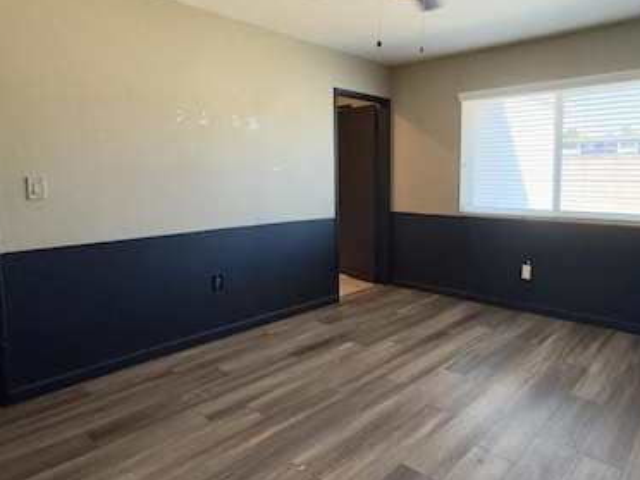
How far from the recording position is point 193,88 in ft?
11.2

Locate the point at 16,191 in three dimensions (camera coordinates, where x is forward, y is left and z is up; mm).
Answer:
(2798, 1688, 286)

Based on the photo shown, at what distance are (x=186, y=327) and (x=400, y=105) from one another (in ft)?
10.3

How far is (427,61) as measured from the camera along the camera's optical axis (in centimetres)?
454

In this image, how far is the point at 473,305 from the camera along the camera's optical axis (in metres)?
4.33

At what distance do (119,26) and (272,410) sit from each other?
2.60m

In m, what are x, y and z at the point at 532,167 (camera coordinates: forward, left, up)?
(3.85, -1.99, 0.67)

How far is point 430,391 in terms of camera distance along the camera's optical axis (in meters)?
2.68

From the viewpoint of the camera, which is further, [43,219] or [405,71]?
[405,71]

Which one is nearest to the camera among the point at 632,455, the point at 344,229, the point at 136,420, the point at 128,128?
the point at 632,455

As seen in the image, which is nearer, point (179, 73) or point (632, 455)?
point (632, 455)

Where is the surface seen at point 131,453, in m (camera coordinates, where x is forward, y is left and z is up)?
(2.32, 0.86, -1.00)

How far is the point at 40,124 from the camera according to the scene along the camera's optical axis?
283 centimetres

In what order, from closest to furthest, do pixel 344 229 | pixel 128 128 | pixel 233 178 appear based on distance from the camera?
pixel 128 128
pixel 233 178
pixel 344 229

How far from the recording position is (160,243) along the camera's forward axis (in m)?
3.41

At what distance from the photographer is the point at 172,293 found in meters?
3.51

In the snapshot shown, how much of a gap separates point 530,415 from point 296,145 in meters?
2.88

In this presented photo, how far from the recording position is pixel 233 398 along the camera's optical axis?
2780 millimetres

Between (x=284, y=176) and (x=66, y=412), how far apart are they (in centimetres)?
229

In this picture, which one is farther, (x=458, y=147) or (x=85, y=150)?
(x=458, y=147)

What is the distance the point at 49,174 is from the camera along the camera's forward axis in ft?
9.46

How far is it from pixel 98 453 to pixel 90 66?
2.22m

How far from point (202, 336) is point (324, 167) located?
1.87 metres
